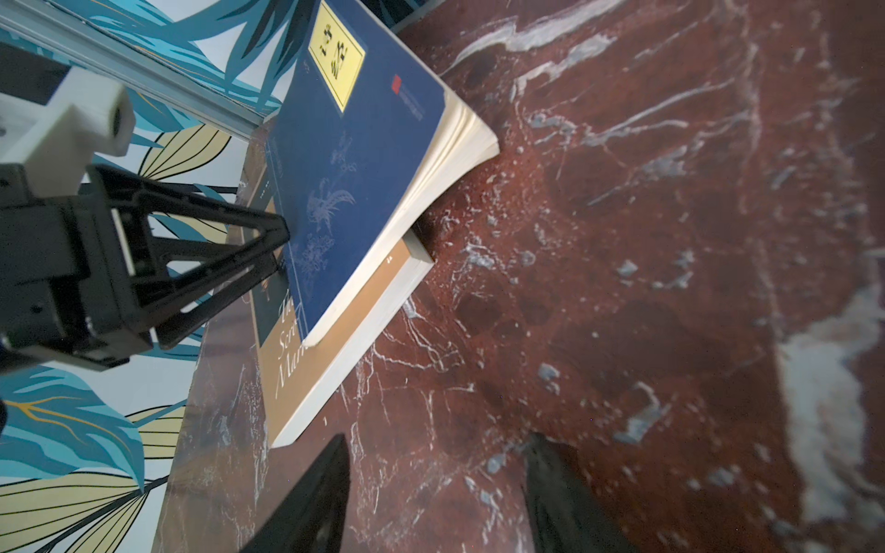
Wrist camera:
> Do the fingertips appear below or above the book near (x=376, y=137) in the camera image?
Below
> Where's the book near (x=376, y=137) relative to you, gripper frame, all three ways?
Left by 2.7 centimeters; up by 7.6 centimeters; forward by 8.7 centimeters
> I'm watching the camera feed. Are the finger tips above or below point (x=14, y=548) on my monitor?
Above
